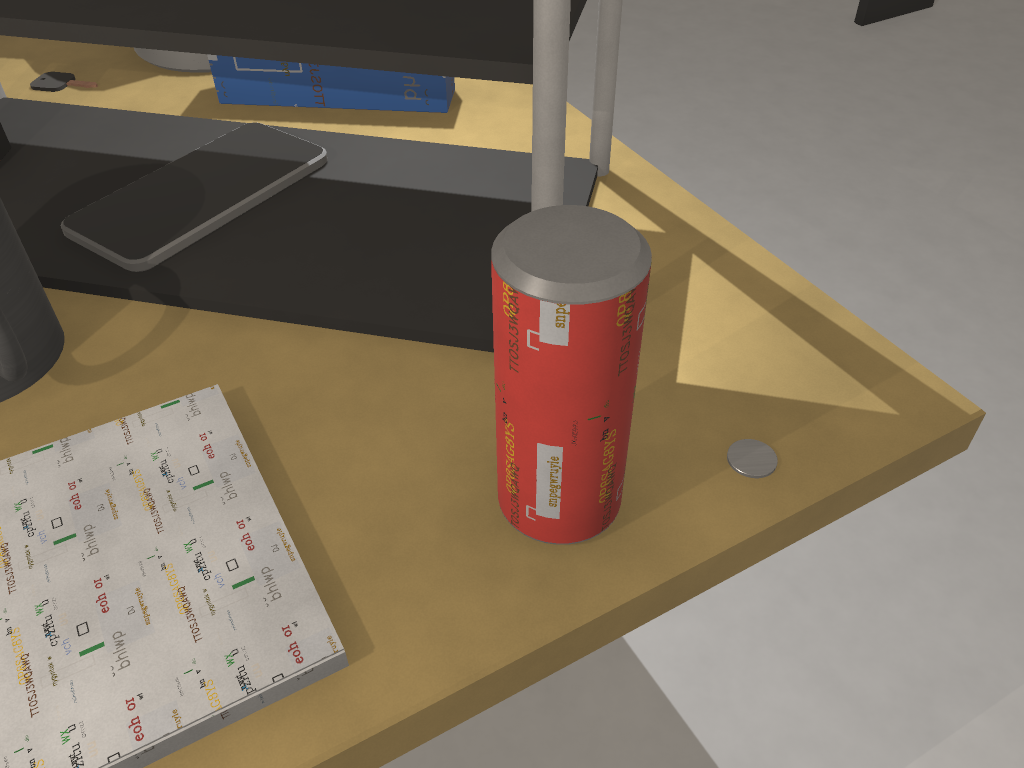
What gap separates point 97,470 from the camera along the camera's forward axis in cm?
37.9

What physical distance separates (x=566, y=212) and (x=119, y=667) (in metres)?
0.226

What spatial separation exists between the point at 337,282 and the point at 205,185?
128mm

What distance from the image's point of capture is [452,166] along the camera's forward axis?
56.9 centimetres

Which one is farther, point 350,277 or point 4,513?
point 350,277

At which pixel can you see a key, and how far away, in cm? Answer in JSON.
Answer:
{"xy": [58, 82], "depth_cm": 67.5}

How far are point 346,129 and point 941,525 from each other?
101.4 centimetres

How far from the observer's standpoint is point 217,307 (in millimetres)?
471

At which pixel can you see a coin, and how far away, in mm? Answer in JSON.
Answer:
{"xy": [752, 458], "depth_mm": 393}

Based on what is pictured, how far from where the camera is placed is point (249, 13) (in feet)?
1.245

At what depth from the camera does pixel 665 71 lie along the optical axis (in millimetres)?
2294

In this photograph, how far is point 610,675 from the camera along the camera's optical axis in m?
1.067

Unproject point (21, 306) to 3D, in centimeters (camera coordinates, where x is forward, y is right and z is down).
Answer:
(41.6, -23.3, -3.7)

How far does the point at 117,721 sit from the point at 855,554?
1085mm

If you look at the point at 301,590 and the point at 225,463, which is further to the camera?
the point at 225,463

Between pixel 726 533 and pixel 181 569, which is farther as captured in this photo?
pixel 726 533

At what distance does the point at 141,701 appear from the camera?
302 millimetres

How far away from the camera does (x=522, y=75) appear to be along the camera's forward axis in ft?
1.129

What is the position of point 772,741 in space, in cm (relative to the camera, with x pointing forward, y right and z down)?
(100.6, 30.0, 41.2)
